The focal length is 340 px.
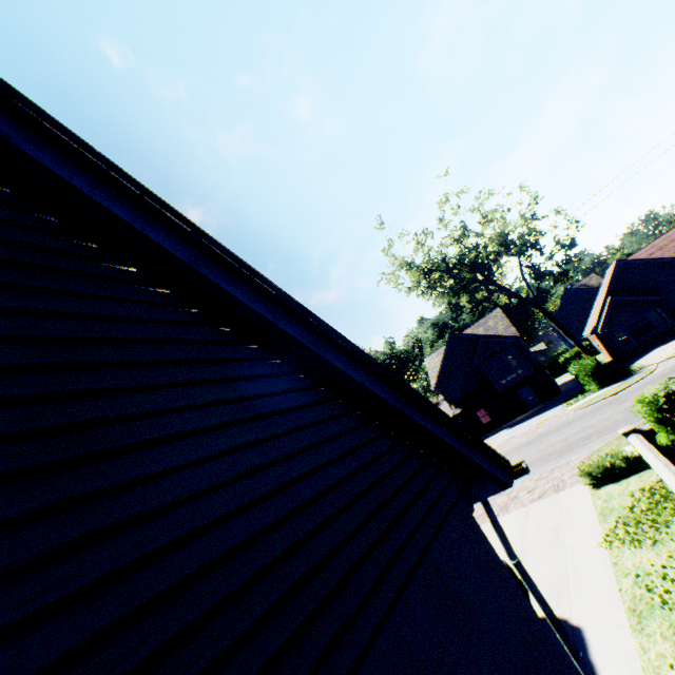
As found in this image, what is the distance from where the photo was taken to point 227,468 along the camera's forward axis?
1.91 metres

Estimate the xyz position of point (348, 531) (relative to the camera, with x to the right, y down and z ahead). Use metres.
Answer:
(0.07, 1.31, 2.28)

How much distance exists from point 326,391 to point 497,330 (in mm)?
39790

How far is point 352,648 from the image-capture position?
70.7 inches

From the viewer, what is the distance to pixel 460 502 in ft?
12.2

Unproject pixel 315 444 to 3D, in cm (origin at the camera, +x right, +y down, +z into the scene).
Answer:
(-16, 82, 257)

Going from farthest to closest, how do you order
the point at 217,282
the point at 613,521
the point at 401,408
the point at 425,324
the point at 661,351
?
the point at 425,324 > the point at 661,351 > the point at 613,521 > the point at 401,408 > the point at 217,282

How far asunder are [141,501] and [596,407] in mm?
25213

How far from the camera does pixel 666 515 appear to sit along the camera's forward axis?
24.8 feet

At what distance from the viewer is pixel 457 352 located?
38844mm

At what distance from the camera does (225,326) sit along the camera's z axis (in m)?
2.65

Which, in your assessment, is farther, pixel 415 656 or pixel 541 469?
pixel 541 469

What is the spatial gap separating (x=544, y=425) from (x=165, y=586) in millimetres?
27569

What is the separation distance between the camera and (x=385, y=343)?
77250mm

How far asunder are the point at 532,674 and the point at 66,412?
391 cm

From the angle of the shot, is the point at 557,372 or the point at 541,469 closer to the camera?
the point at 541,469

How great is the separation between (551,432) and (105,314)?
24545mm

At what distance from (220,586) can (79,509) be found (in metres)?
0.69

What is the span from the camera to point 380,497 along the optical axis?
108 inches

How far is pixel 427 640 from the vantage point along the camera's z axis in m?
2.19

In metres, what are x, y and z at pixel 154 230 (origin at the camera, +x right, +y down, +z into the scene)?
(-1.12, -0.66, 2.07)

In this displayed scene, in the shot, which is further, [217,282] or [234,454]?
[217,282]

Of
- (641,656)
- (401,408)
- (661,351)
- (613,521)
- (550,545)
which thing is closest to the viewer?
(401,408)
